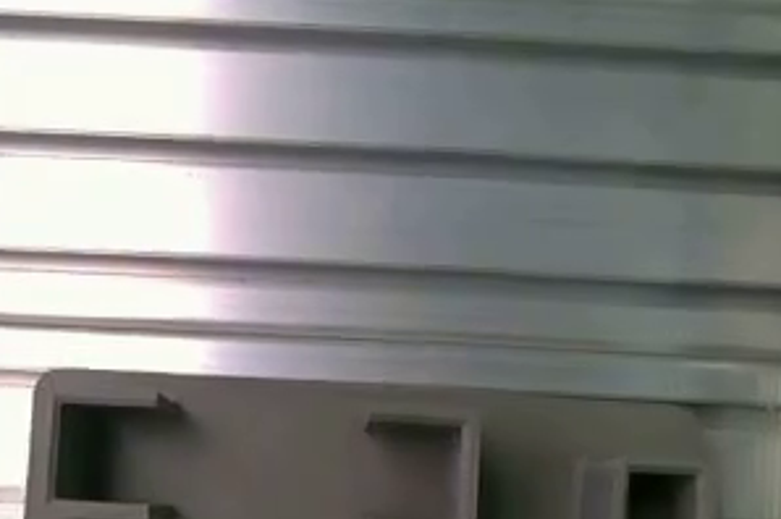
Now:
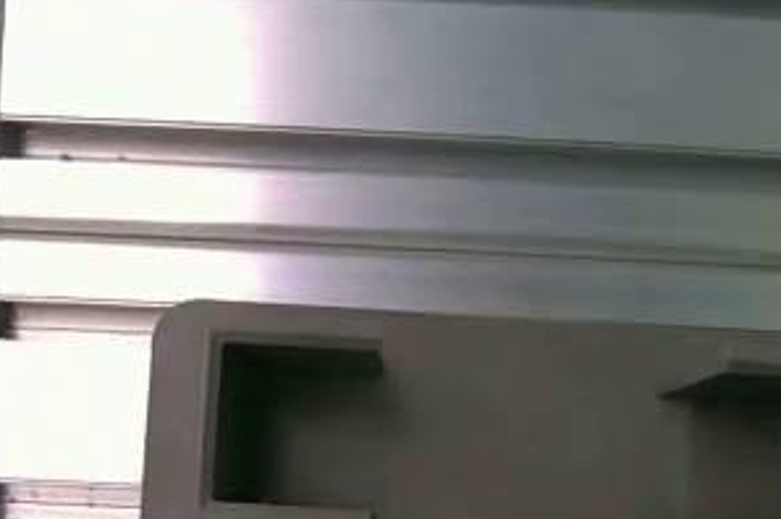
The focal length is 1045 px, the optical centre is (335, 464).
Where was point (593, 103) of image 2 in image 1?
[327, 235]
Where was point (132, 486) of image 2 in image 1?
[21, 489]
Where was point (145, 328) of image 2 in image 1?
[30, 385]
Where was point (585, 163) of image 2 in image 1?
[322, 275]
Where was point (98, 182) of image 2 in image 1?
[0, 288]
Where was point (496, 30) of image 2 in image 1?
[263, 187]
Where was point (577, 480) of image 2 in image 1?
[309, 485]
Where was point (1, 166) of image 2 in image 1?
out of view
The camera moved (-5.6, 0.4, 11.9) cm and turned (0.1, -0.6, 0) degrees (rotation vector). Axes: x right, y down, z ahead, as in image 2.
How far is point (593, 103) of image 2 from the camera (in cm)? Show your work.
Same point in image 1: (327, 235)
Lens distortion: small
Without the rotation = (327, 235) rotated by (-0.1, 0.6, 0) degrees = (338, 237)
Disparity in x = 338 - 593 = -255 px
Pixels from centre = 338 - 335 = 3 px
Depth = (focal length * move right - pixels from centre * move ahead) / disparity = (1045 * (-5.6) - 3 * 11.9) / (-255) = (-5852 - 35.7) / (-255) = -5887.7 / (-255) = 23.1 cm
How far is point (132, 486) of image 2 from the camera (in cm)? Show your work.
Same point in image 1: (21, 489)
Lens distortion: small
Without the rotation = (21, 489) rotated by (-0.1, 0.6, 0) degrees = (33, 491)
Disparity in x = 33 - 132 = -99 px
Pixels from centre = 33 - 335 = -302 px
Depth = (focal length * move right - pixels from centre * move ahead) / disparity = (1045 * (-5.6) - (-302) * 11.9) / (-99) = (-5852 - (-3593.8)) / (-99) = -2258.2 / (-99) = 22.8 cm
